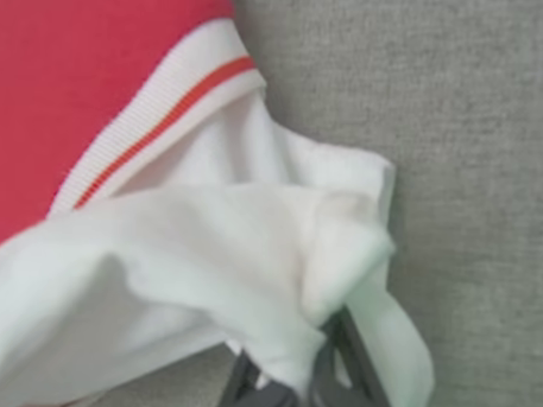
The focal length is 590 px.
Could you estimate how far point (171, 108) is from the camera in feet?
0.497

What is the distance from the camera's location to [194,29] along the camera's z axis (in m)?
0.164

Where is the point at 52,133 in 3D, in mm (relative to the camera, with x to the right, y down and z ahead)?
(-62, -19, 170)

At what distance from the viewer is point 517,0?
0.131m

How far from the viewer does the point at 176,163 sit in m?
0.145

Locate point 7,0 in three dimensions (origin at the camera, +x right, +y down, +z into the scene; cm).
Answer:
(-8.3, -6.3, 19.3)

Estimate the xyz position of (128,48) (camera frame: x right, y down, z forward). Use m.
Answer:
(-0.039, -0.043, 0.169)

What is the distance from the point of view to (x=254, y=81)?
6.04 inches

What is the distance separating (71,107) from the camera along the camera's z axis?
0.170 meters

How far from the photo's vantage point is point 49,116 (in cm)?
17.2

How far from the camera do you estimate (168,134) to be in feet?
0.484

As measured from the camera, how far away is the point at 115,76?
167 mm
